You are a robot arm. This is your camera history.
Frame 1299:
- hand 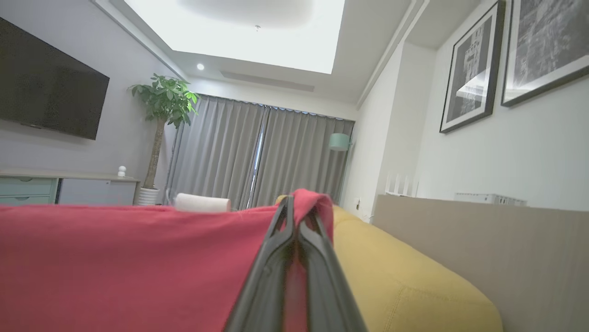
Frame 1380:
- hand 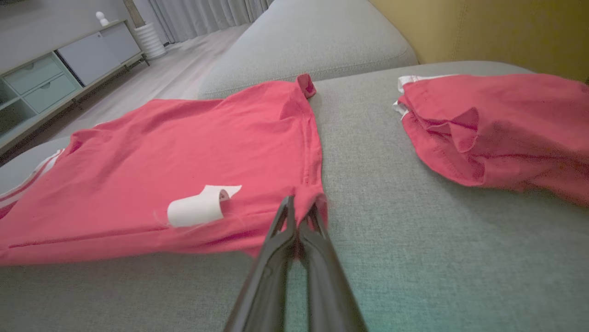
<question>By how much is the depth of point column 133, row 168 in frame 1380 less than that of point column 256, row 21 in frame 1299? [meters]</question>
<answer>2.10 meters</answer>
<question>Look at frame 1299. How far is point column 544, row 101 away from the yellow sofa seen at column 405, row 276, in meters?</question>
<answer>0.89 meters</answer>
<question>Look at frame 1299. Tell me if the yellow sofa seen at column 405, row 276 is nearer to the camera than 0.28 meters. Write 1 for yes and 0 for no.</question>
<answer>0</answer>
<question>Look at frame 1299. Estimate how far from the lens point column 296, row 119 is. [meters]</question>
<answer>3.77 meters</answer>
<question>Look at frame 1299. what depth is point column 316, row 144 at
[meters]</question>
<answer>3.74 meters</answer>
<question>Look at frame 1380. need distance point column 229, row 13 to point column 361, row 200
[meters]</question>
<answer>3.84 meters</answer>
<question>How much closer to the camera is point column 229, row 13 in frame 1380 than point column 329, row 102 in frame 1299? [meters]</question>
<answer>0.63 meters</answer>
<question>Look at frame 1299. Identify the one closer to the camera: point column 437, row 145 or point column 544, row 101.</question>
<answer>point column 544, row 101</answer>
